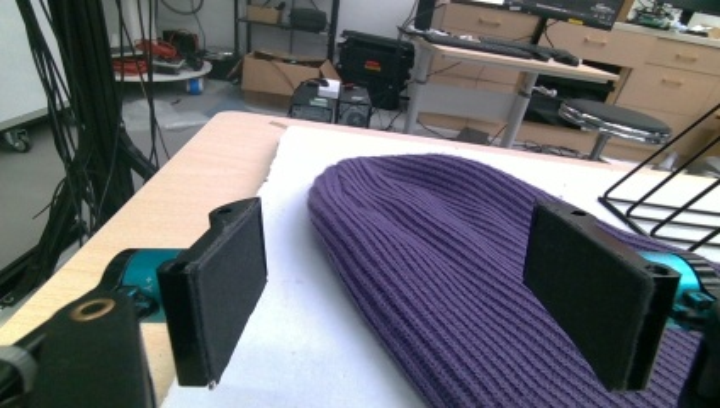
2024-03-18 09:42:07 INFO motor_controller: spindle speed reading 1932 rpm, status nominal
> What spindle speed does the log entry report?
The log entry reports a spindle speed of 1932 rpm.
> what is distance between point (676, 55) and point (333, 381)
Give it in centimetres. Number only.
307.2
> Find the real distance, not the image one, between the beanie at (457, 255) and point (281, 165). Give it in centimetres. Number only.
17.5
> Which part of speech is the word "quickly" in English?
An adverb
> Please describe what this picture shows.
A purple ribbed knit hat lies on a white surface on a table between two black gripper fingers, with a cluttered workspace behind it.
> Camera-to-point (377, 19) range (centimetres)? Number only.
279.1
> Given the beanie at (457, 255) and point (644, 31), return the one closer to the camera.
beanie at (457, 255)
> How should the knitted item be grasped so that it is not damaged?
Gently, without snagging the knit
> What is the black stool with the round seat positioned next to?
A desk
